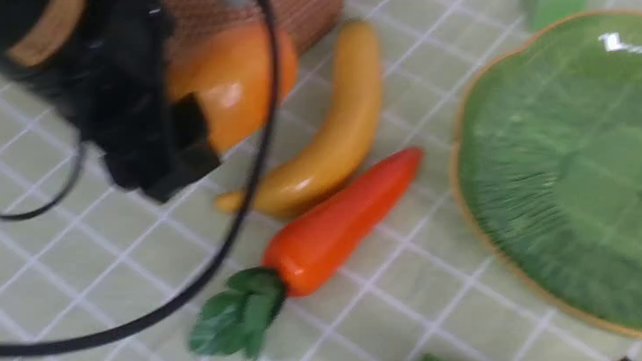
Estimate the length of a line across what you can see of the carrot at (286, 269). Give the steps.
Physical span ≈ 17.6 cm
Edge pixels: (210, 354), (386, 158)
Span in pixels = √((386 − 210)² + (354 − 158)²) = 263 px
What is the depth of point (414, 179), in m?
0.55
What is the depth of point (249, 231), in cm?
53.8
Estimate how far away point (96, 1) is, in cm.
32.7
